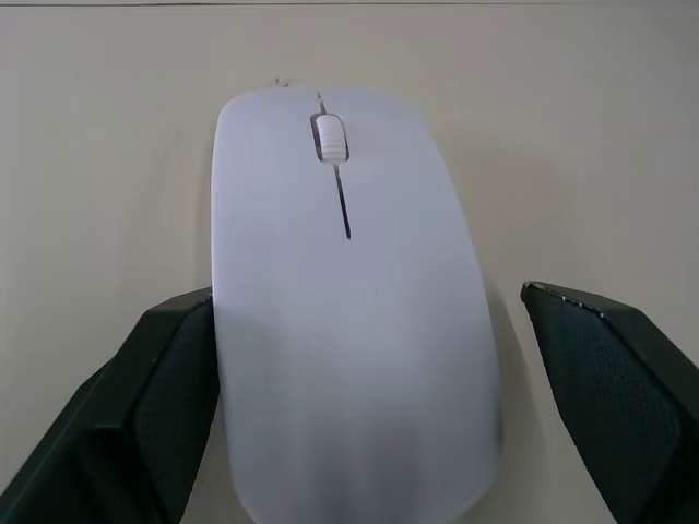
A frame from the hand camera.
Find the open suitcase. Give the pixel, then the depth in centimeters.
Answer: I'd need a view that shows the open suitcase, and this one doesn't.
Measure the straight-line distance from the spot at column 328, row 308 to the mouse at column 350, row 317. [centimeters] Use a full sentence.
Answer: The Euclidean distance from the spot at column 328, row 308 to the mouse at column 350, row 317 measures 0.5 centimetres.
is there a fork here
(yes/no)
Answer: No
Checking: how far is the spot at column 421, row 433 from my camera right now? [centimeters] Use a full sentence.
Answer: From the lens, the spot at column 421, row 433 is about 7.8 centimetres away.
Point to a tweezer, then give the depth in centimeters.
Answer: I'd need a view that shows the tweezer, and this one doesn't.
